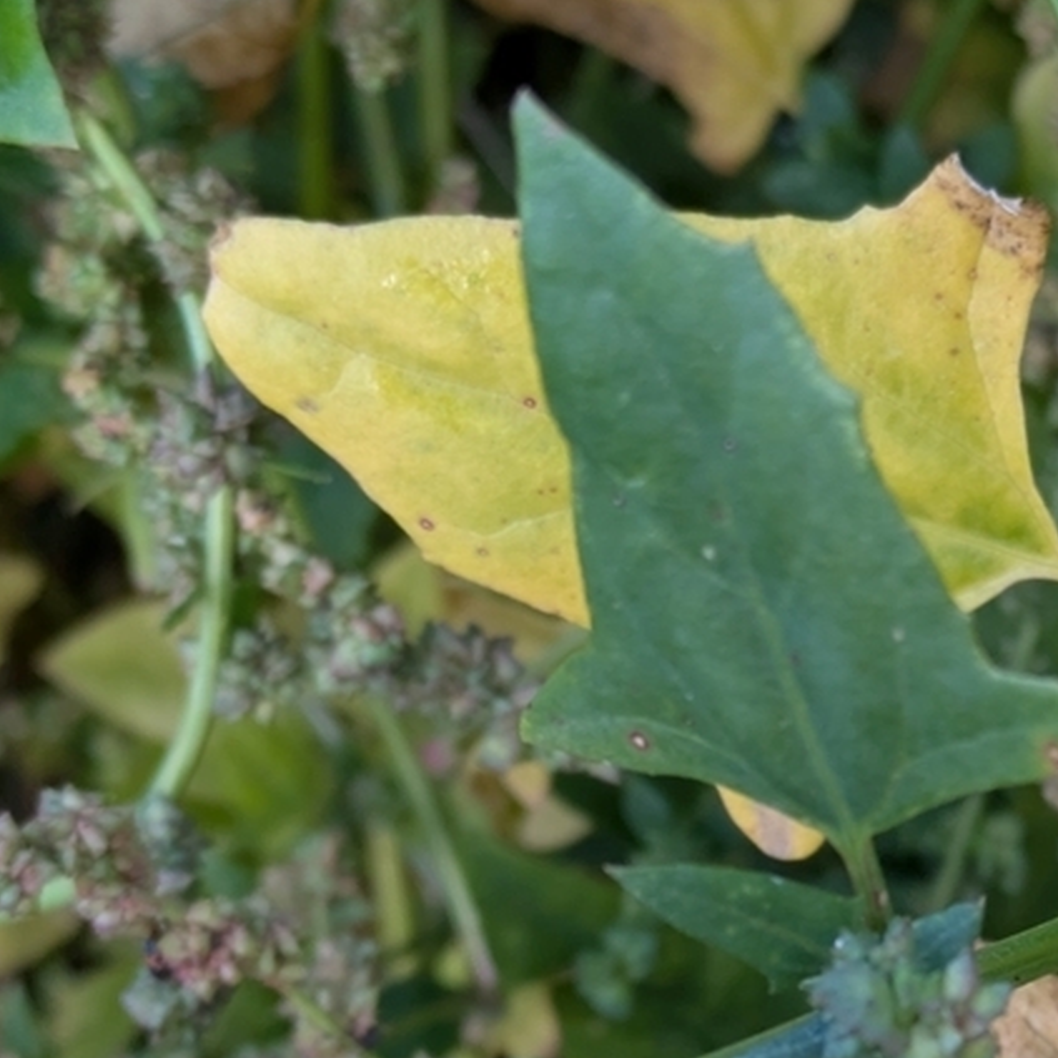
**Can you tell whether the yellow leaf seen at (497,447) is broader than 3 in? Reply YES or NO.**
NO

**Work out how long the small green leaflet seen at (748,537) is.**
Physically, the small green leaflet seen at (748,537) is about 1.9 in in length.

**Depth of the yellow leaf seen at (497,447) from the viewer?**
The range from the camera to the yellow leaf seen at (497,447) is 8.1 in.

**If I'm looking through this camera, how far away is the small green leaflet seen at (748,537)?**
In camera coordinates, the small green leaflet seen at (748,537) has a depth of 7.0 in.

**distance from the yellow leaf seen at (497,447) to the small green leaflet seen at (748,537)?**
The segment joining the yellow leaf seen at (497,447) and the small green leaflet seen at (748,537) has a length of 1.3 in.

